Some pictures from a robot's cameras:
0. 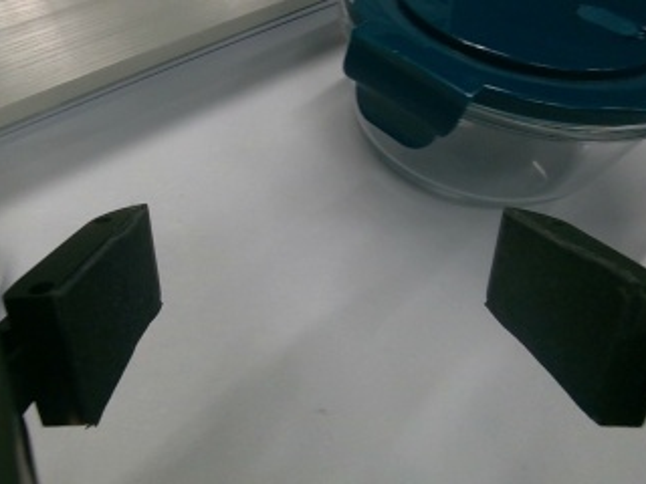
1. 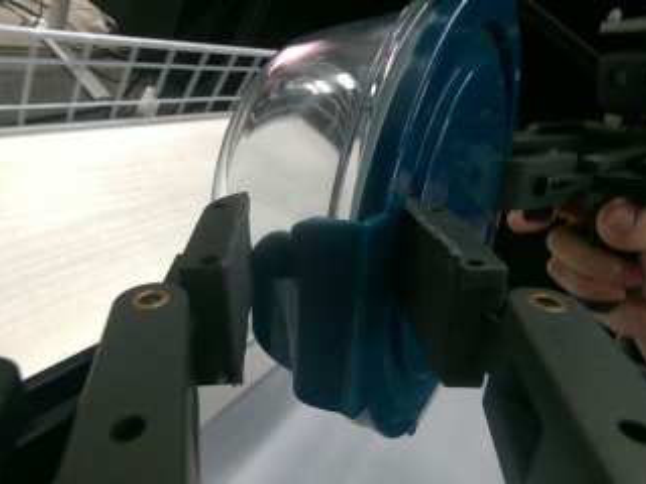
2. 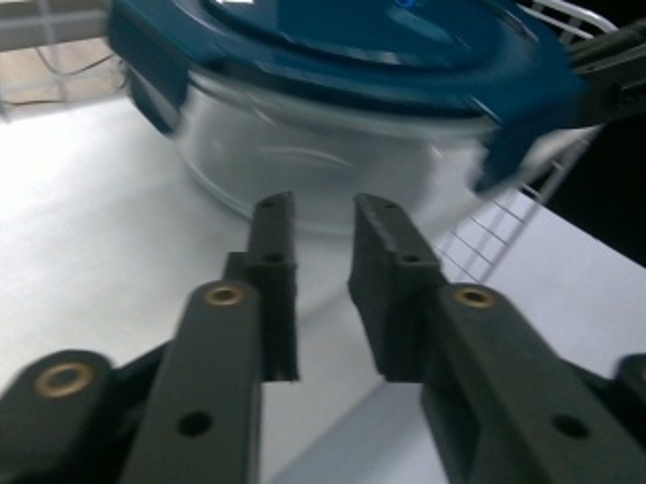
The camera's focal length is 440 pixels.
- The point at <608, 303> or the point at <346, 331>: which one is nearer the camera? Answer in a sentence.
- The point at <346, 331> is in front.
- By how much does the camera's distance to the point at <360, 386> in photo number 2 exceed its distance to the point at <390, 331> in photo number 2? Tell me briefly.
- by 24.8 cm
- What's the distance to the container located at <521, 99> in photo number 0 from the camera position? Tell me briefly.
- 13.8 cm or so.
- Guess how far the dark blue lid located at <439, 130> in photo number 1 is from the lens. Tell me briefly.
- Estimated at 13.5 cm.
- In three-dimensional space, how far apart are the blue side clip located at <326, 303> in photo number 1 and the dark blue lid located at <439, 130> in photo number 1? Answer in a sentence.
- My estimate is 6.5 cm.
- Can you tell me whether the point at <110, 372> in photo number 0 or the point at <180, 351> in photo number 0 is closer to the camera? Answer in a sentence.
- The point at <110, 372> in photo number 0 is nearer the lens.
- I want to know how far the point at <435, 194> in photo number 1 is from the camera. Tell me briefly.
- Approximately 15.7 cm.
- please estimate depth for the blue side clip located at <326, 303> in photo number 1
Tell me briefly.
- Roughly 11.0 cm from the viewpoint.
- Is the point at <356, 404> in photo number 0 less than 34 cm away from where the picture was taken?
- yes
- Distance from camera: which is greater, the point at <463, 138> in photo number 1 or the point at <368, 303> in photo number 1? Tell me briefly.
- the point at <463, 138> in photo number 1
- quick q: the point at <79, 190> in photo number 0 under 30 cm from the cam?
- yes
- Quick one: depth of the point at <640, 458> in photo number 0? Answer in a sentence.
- Its depth is about 14.4 cm.
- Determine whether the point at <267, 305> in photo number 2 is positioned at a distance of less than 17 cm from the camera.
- yes
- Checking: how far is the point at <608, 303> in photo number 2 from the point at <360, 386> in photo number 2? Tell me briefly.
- roughly 30.3 cm
